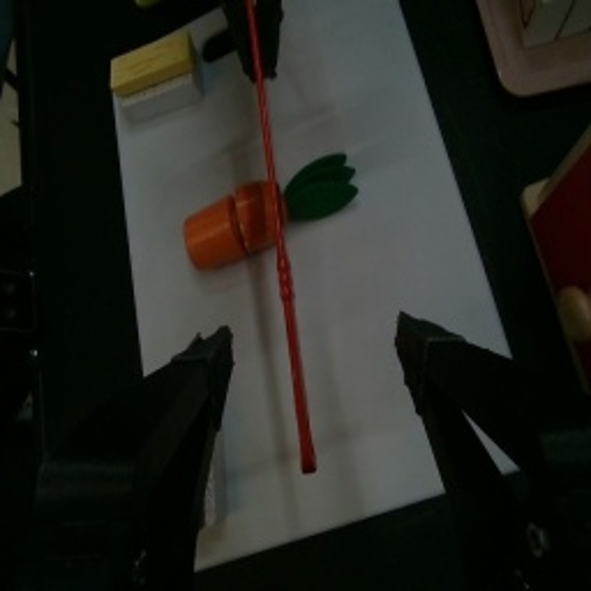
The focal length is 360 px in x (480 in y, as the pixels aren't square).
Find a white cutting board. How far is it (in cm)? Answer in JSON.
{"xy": [349, 79], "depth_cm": 31.0}
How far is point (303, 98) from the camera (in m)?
0.32
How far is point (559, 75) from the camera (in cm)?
27.6
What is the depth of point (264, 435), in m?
0.27
